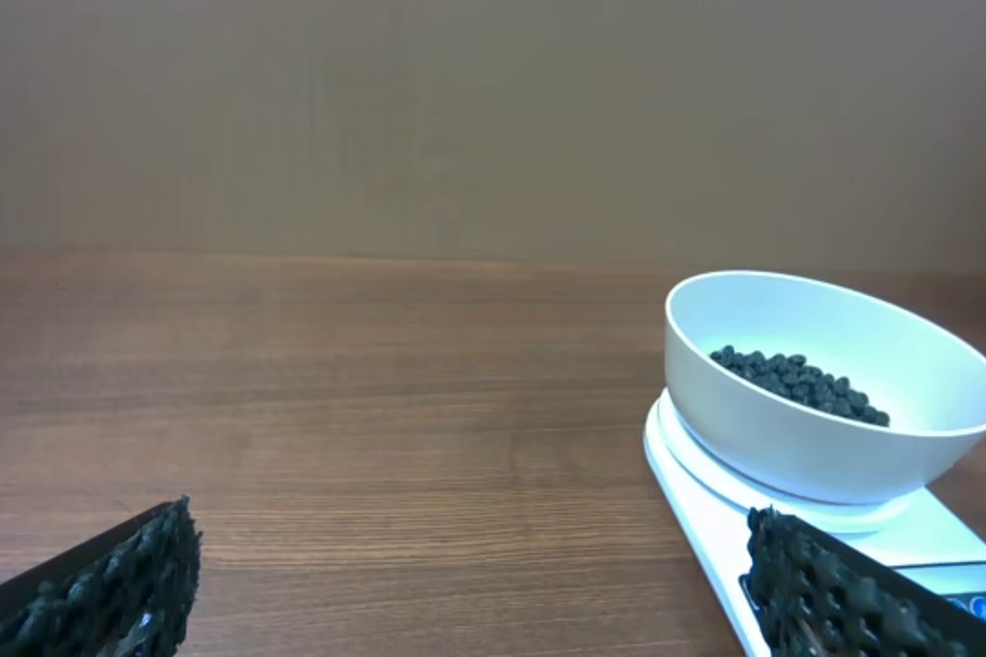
The horizontal offset in the image from the tool tip to the bowl located at <837, 458> is 15.6 centimetres right.
For alignment with the scale located at <906, 530>, the direction of travel is right.
The along-axis distance from the fingertips to the bowl located at <837, 458> works out to 13.9 centimetres.
In the gripper's forward direction, the gap from the tips to the scale located at <906, 530> measures 15.9 centimetres.
